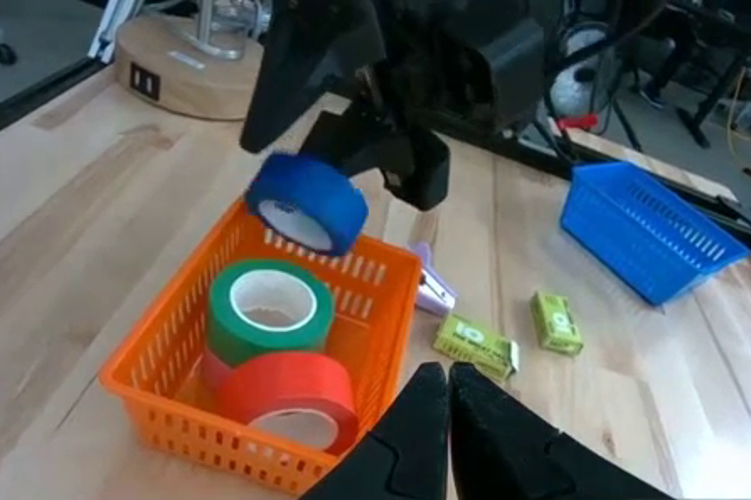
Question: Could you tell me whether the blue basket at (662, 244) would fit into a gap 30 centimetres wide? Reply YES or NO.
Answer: YES

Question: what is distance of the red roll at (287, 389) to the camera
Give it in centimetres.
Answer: It's 22.2 centimetres away.

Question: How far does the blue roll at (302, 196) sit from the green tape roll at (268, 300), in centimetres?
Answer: 6.5 centimetres or so.

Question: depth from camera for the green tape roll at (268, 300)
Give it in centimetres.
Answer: 27.5 centimetres.

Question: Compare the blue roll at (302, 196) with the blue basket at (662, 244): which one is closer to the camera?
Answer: The blue roll is closer.

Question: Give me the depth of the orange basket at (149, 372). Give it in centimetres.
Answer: Roughly 24.1 centimetres.

